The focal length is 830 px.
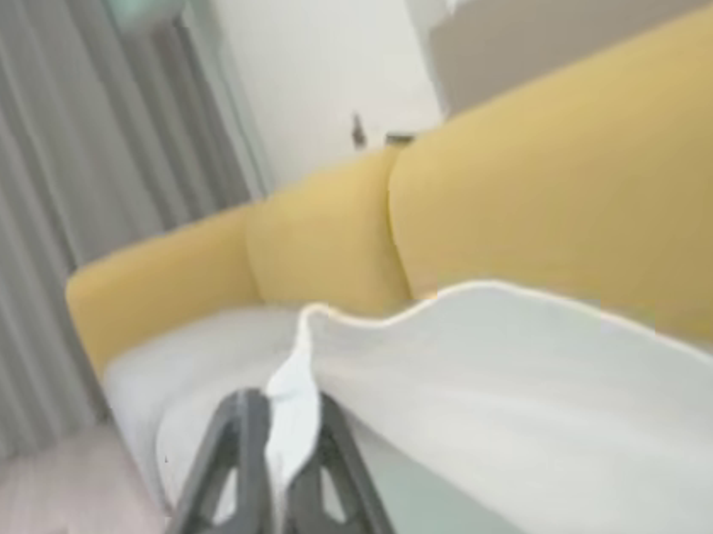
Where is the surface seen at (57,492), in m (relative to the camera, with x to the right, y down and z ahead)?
(-0.969, 0.729, 2.564)

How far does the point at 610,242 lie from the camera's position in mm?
1087

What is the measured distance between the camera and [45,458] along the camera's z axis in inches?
124.84

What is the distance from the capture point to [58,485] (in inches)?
104.51

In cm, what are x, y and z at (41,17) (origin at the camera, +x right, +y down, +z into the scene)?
(-133.1, -105.3, 350.5)

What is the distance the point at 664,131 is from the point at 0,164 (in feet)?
10.08

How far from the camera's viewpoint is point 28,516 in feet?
7.88

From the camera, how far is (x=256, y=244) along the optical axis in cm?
268.2

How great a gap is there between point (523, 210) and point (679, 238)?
311mm

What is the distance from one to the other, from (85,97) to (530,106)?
2.75 meters

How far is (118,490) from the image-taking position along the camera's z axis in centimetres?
237.6

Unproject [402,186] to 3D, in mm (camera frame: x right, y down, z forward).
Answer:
(84, -152, 1633)

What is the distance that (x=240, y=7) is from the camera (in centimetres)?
301.9

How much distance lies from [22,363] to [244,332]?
5.710ft

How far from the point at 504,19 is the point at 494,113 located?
43.2 cm

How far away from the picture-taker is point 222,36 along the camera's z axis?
3.33m

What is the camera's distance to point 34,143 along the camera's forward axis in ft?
11.36

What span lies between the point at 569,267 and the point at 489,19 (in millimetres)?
740
